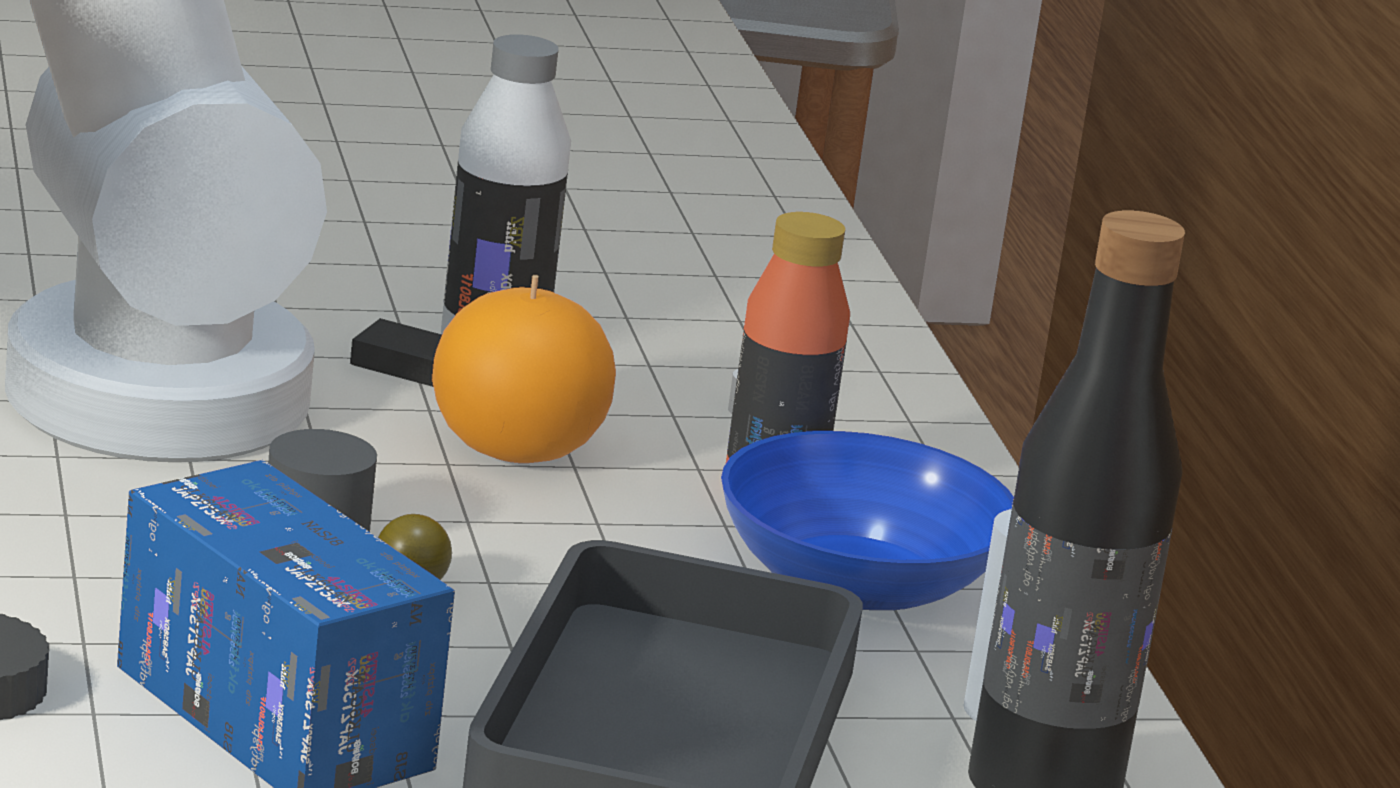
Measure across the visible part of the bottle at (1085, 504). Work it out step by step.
True size ≈ 5.9 cm
Edge pixels: (1015, 492), (1173, 519)
Size in pixels = √((1173 - 1015)² + (519 - 492)²) = 160 px
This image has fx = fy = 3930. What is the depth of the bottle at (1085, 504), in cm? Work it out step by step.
Depth = focal length × true size / size in pixels = 3930 × 5.9 / 160 = 144.9 cm
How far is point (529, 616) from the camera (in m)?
1.588
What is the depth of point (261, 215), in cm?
165.5
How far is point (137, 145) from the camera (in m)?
1.619
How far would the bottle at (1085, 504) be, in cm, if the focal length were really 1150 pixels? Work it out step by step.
Depth = focal length × true size / size in pixels = 1150 × 5.9 / 160 = 42.4 cm
